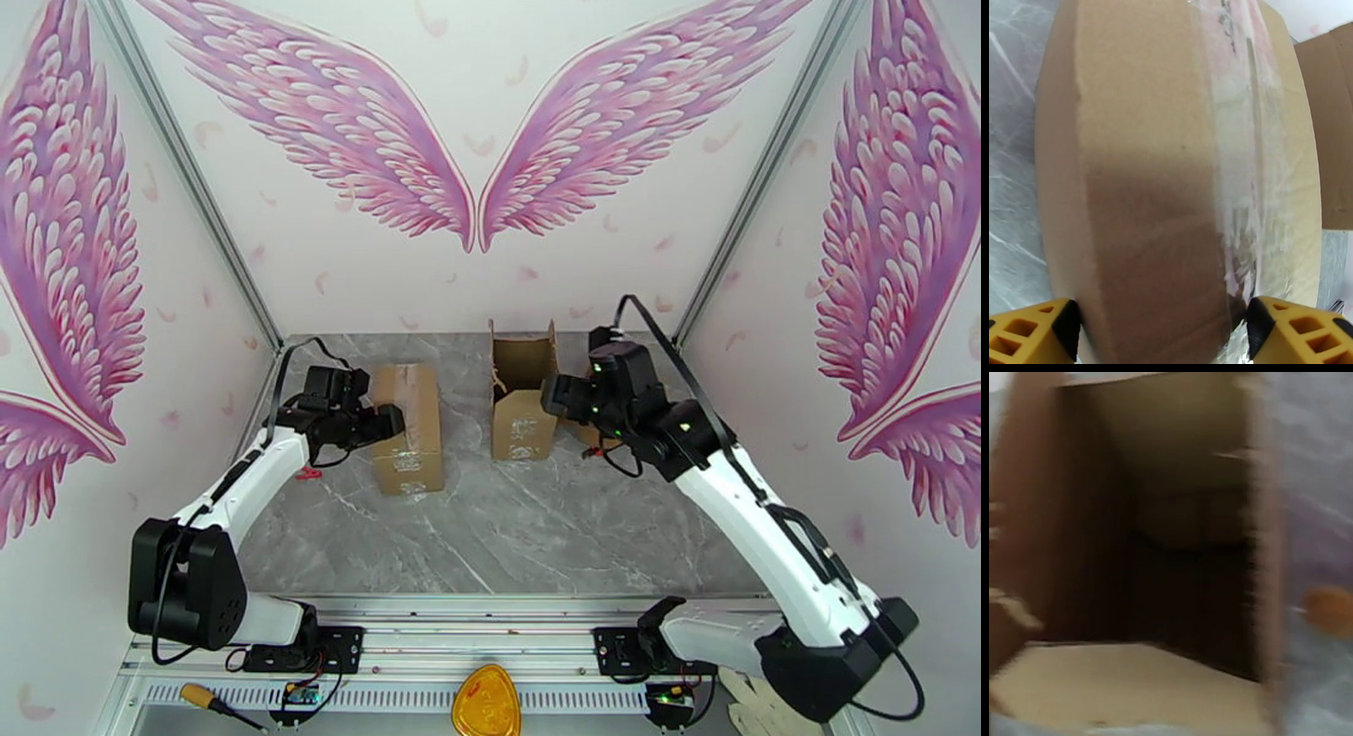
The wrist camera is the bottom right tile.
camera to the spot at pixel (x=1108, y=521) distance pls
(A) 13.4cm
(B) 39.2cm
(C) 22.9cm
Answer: B
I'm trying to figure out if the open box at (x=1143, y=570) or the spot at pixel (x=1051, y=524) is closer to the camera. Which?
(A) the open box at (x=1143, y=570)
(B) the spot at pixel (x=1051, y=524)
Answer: B
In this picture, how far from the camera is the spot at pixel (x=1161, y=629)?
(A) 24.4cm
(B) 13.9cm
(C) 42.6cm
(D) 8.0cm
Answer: C
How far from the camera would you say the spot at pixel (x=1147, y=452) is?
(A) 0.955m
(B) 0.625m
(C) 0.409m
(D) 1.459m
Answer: C
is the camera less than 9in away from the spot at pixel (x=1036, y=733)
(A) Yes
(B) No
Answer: B
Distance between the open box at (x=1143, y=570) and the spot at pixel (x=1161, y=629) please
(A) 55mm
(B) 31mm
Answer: A
